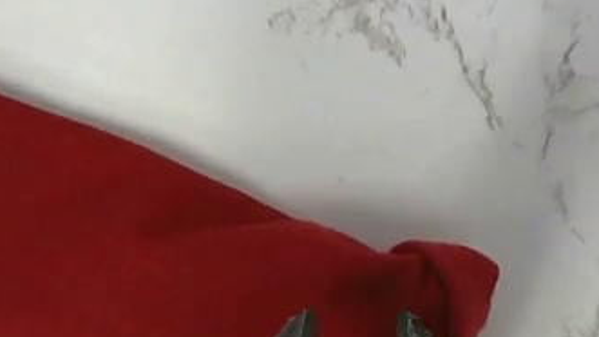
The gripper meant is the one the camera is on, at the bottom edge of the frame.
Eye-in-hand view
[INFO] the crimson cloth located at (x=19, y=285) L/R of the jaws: Left
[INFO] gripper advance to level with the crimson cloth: 0.026 m
